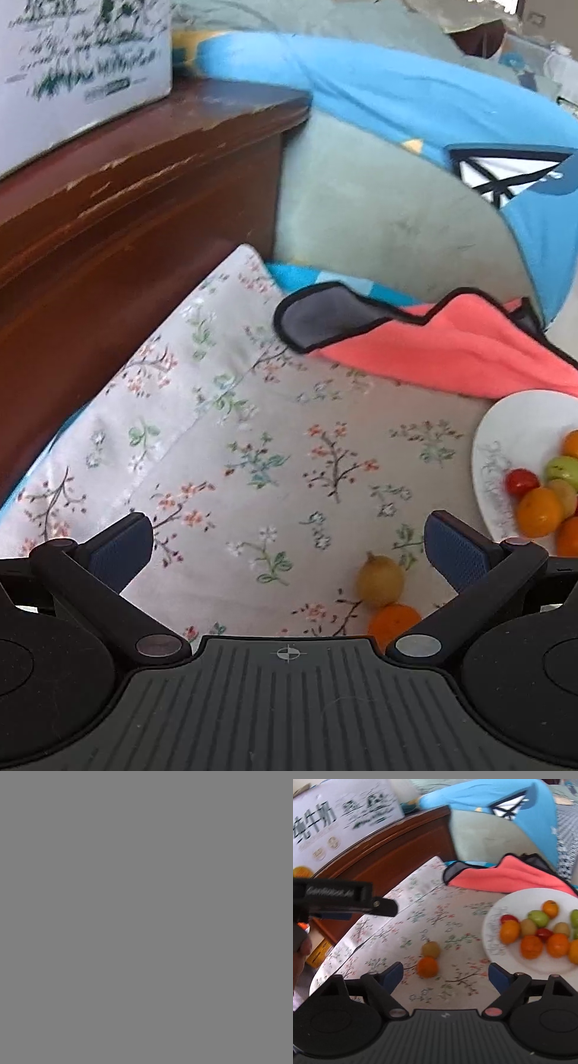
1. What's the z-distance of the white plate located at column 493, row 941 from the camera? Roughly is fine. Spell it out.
nine inches
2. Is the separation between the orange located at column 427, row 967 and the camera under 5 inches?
no
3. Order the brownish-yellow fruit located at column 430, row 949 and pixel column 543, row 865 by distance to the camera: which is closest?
the brownish-yellow fruit located at column 430, row 949
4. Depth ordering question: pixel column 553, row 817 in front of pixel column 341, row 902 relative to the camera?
no
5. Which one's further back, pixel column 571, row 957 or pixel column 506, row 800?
pixel column 506, row 800
